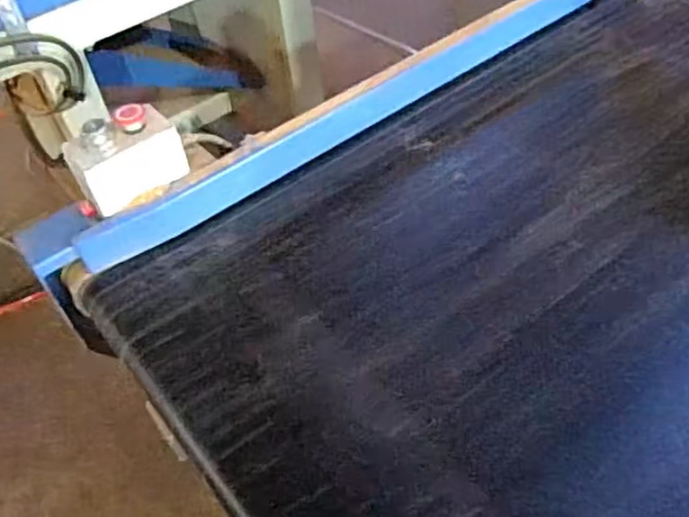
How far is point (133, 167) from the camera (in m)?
0.821
